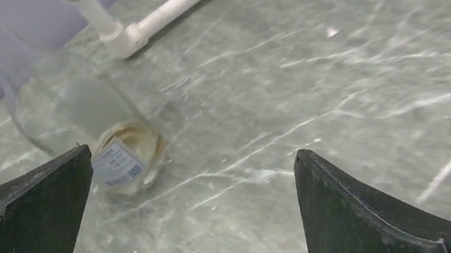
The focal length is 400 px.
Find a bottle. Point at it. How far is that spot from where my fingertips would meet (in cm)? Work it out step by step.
Where the fingertips would meet: at (191, 158), depth ≈ 14.9 cm
Bottle: at (69, 106), depth ≈ 31.8 cm
Forward = object depth - fingertip depth = 31.8 - 14.9 = 16.9 cm
Right of the fingertips ≈ -10.5 cm
Down from the fingertips ≈ -2.1 cm
Distance = √(forward² + right² + down²) = √(16.9² + (-10.5)² + (-2.1)²) = 20.0 cm
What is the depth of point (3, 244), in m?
0.087
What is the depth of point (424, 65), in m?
0.386
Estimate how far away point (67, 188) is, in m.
0.125
